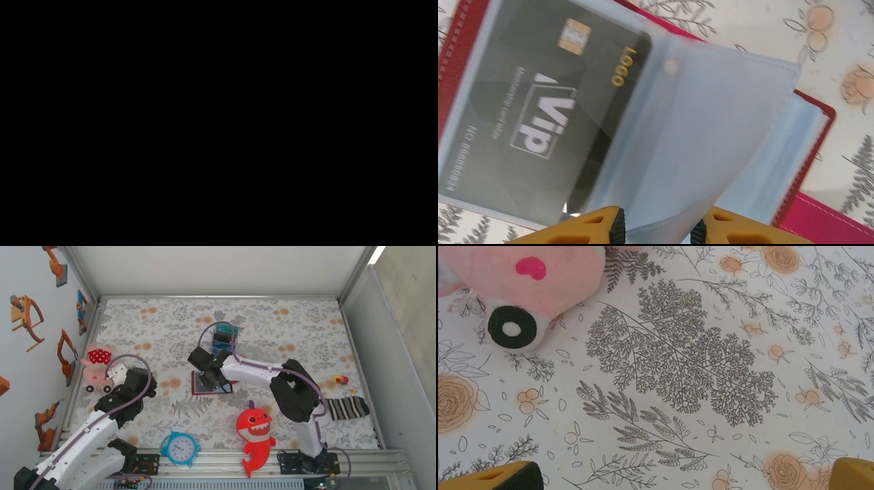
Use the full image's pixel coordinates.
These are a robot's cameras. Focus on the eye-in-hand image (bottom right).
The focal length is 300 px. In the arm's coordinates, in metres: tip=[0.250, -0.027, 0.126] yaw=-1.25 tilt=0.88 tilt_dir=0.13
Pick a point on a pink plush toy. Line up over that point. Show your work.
Pink plush toy: at (514, 250)
Spot straight below the gripper: (647, 485)
Offset right in the picture ≈ -0.084 m
Offset up in the picture ≈ 0.119 m
Picture right, in the arm's axes = (cos(yaw), sin(yaw)) = (cos(-1.25), sin(-1.25)) = (0.315, -0.949)
Picture up, in the arm's axes = (-sin(yaw), cos(yaw)) = (0.949, 0.315)
Move = offset right * picture right + offset up * picture up = -0.084 * (0.315, -0.949) + 0.119 * (0.949, 0.315) = (0.086, 0.117) m
Target = tip + move = (0.250, -0.027) + (0.086, 0.117) = (0.336, 0.090) m
Distance to move = sqrt(0.086^2 + 0.117^2) = 0.145 m
Lined up to begin with (within 0.02 m)? 0.145 >= 0.02, so no
